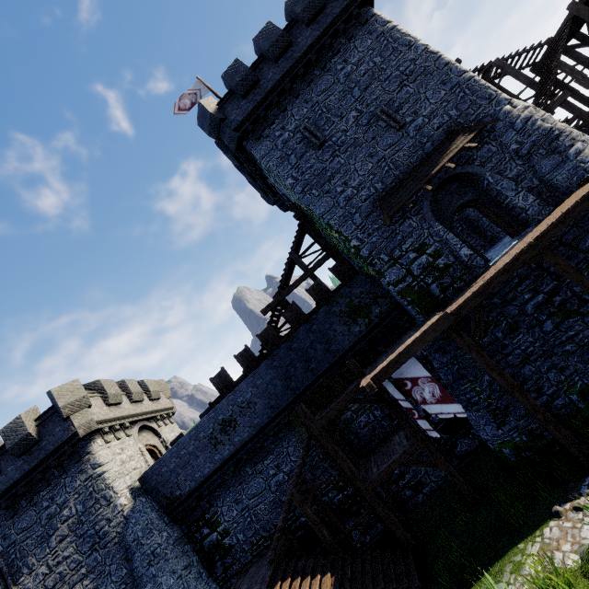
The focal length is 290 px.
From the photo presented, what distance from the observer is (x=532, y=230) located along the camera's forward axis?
474 inches

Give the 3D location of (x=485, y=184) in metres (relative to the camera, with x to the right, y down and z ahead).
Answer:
(8.85, -5.09, 13.64)

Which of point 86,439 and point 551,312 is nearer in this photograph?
point 551,312

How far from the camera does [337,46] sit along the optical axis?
15922 millimetres

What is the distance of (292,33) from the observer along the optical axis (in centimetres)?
1617

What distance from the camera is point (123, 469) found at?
16766 millimetres

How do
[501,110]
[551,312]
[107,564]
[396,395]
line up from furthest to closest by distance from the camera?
[107,564] > [501,110] > [551,312] > [396,395]

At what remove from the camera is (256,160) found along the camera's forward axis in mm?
17453

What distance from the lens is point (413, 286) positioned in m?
13.7

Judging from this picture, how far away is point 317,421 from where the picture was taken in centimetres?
1270

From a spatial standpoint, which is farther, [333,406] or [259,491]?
[259,491]

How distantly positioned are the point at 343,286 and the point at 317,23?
1430 cm

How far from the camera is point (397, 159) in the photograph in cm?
1445

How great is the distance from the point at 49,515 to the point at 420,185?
25.0 meters

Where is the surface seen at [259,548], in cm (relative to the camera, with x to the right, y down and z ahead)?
(-183, 1351, 1563)

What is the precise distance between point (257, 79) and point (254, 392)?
56.8 feet

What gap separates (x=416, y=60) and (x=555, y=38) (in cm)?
908

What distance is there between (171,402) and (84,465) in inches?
402

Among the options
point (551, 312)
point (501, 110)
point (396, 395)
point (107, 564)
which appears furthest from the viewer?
point (107, 564)

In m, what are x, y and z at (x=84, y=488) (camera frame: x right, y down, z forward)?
(-11.23, 10.35, 15.73)

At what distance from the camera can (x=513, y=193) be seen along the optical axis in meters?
12.8

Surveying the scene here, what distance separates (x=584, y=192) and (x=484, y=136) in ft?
17.5

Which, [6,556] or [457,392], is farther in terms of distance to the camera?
[6,556]
